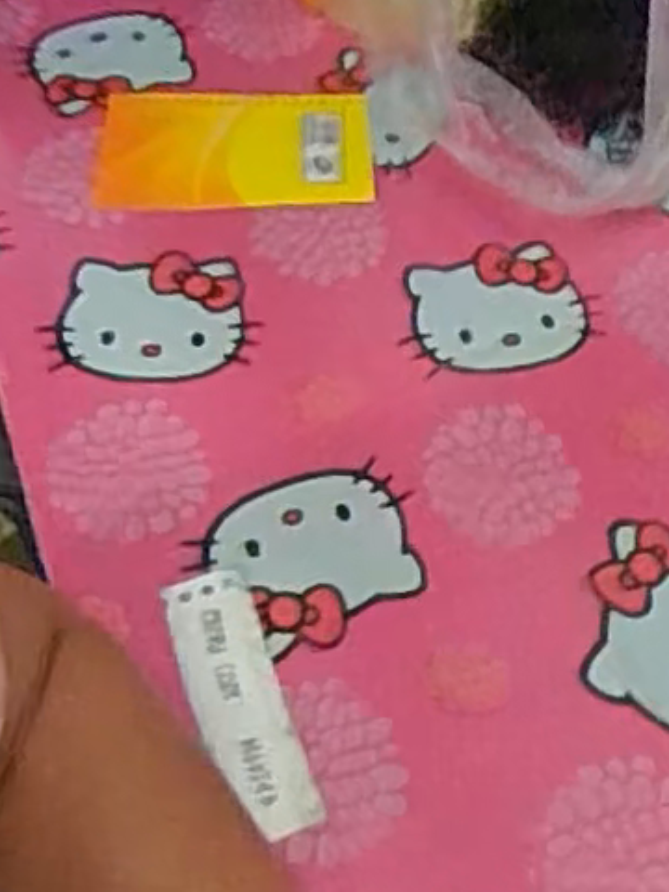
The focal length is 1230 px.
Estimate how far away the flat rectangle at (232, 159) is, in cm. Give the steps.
Edges: (94, 150), (373, 150)
True span ≈ 14.0 cm
Apparent span = 373 - 94 = 279 px
Depth = focal length · true span / apparent span = 1230 · 14.0 / 279 = 61.7 cm
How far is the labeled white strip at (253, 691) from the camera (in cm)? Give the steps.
Edges: (194, 577), (285, 839)
True span ≈ 10.1 cm
Apparent span = √((285 - 194)² + (839 - 577)²) = 277 px
Depth = focal length · true span / apparent span = 1230 · 10.1 / 277 = 44.8 cm
